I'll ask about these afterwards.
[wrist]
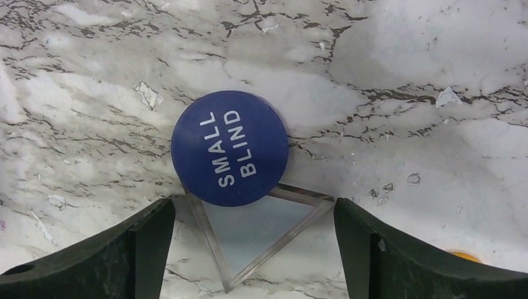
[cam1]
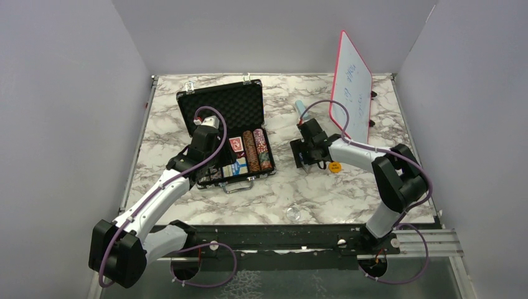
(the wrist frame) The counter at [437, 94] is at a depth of 135 mm.
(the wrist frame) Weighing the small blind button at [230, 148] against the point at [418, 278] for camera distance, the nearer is the point at [418, 278].
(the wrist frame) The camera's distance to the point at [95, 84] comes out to 135 mm.
